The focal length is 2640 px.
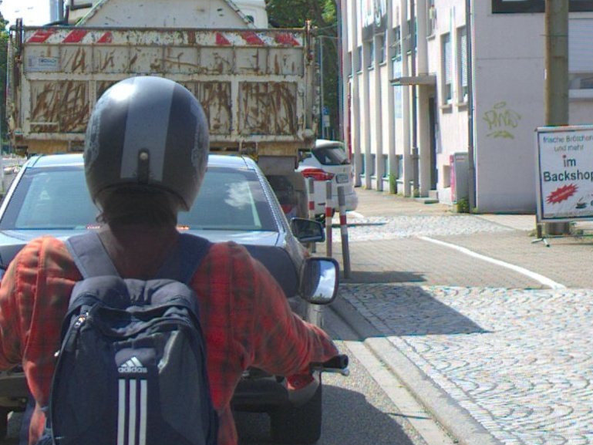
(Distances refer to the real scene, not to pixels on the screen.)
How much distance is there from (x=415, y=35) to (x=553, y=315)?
4654 cm

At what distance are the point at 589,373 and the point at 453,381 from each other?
88 centimetres

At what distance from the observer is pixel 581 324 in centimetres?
2105

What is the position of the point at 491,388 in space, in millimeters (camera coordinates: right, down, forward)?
(1179, 998, 16073)

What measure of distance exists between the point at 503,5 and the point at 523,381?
110 ft

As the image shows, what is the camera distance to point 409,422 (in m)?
14.7

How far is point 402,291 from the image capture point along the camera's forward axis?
2546 cm

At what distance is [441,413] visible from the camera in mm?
15183

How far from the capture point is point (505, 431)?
45.8ft

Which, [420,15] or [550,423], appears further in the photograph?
[420,15]

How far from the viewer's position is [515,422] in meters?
14.2

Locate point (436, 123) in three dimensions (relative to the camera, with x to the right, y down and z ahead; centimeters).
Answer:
(336, -236, 6357)

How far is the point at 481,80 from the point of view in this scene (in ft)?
173

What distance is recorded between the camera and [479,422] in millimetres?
14406

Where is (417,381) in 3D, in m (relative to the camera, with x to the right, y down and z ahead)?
(0.78, 1.02, 17.11)

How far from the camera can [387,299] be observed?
24.5 metres

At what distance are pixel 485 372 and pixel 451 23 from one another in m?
42.7

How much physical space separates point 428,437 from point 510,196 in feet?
119

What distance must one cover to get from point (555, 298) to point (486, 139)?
2866 cm
